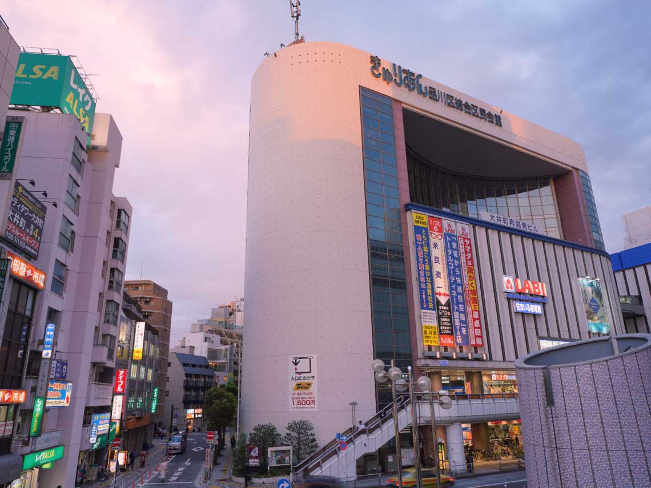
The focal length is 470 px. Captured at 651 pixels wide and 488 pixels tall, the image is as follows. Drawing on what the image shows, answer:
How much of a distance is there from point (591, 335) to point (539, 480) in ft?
177

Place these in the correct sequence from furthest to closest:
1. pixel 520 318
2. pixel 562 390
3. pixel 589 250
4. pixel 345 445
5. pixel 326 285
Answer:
pixel 589 250, pixel 520 318, pixel 326 285, pixel 345 445, pixel 562 390

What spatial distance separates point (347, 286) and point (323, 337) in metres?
5.85

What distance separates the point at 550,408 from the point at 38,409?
29.2 meters

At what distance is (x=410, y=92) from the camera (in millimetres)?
61286

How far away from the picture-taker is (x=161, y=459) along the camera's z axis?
56.7m

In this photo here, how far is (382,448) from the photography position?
146 feet

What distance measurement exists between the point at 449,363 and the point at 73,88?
43989 mm

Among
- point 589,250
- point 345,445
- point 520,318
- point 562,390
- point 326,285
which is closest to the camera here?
point 562,390

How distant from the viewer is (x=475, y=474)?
42562mm

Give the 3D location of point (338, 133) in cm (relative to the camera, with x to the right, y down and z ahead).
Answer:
(149, -1242, 5343)

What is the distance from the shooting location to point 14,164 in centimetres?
2339

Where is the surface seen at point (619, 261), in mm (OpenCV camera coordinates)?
(47609, 2751, 78155)

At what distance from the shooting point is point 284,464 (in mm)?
41221

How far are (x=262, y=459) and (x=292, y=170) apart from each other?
2925cm

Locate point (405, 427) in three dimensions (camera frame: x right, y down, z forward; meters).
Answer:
(7.22, 16.64, 43.12)

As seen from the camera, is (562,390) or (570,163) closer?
(562,390)

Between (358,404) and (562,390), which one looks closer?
(562,390)

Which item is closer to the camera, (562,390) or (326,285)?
(562,390)

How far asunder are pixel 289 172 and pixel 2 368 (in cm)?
3332

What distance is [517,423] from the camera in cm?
5213

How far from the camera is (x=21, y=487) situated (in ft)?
94.2

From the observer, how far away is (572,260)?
6660 centimetres
